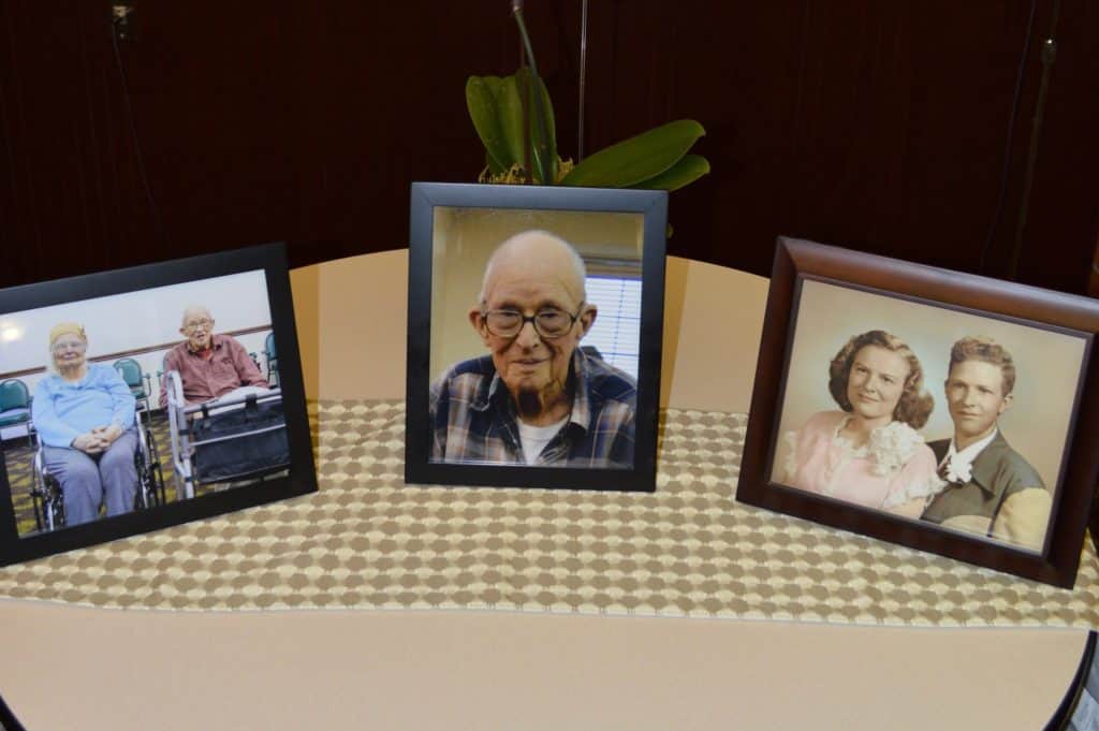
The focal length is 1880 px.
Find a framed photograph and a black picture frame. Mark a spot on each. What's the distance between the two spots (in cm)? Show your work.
Framed photograph: at (535, 336), depth ≈ 175.2 cm
Black picture frame: at (422, 332), depth ≈ 177.0 cm
Offset in the image plane ≈ 10.6 cm
Depth offset = 177.0 - 175.2 = 1.8 cm
Distance = √(offset in the image plane² + depth offset²) = √(10.6² + 1.8²) = 10.8 cm
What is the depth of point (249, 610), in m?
1.622
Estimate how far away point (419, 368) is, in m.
1.776
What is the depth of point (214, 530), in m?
1.727
